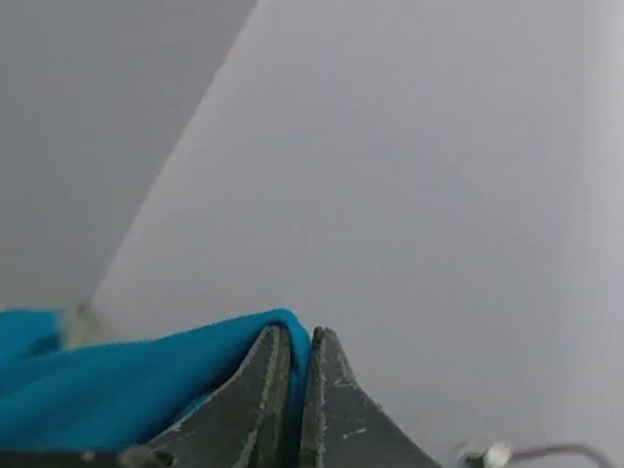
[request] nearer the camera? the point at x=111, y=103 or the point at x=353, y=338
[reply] the point at x=111, y=103
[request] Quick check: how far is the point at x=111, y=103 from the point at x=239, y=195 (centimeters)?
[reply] ~21.2 cm
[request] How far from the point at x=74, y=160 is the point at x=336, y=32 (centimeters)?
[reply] ~33.2 cm
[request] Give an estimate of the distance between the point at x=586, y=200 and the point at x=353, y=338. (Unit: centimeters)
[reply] ~32.4 cm
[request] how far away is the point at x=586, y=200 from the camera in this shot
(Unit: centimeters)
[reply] ~70.4 cm
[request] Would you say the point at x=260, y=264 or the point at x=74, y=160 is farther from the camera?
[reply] the point at x=260, y=264
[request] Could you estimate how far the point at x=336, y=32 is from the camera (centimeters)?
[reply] ~78.2 cm
